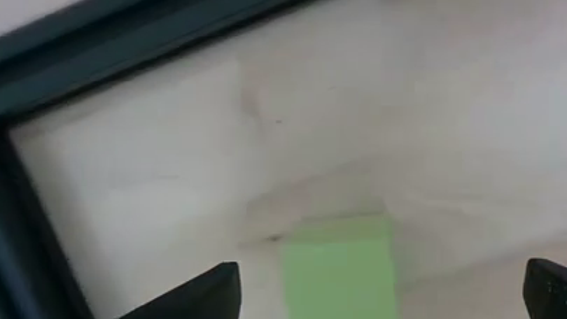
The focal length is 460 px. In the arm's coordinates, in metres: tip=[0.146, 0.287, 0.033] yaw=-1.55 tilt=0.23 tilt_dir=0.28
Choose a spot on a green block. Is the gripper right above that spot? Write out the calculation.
Green block: pixel (339, 280)
Spot straight below the gripper: (381, 270)
Offset right in the picture ~ -0.011 m
Offset up in the picture ~ -0.003 m
Picture right, in the arm's axes = (cos(yaw), sin(yaw)) = (cos(-1.55), sin(-1.55)) = (0.021, -1.000)
Picture up, in the arm's axes = (-sin(yaw), cos(yaw)) = (1.000, 0.021)
Move = offset right * picture right + offset up * picture up = -0.011 * (0.021, -1.000) + (-0.003) * (1.000, 0.021) = (-0.003, 0.011) m
Target = tip + move = (0.146, 0.287) + (-0.003, 0.011) = (0.143, 0.298) m
Length of the move = sqrt((-0.003)**2 + 0.011**2) = 0.011 m
Lined up (within 0.02 m)? 0.011 < 0.02, so yes
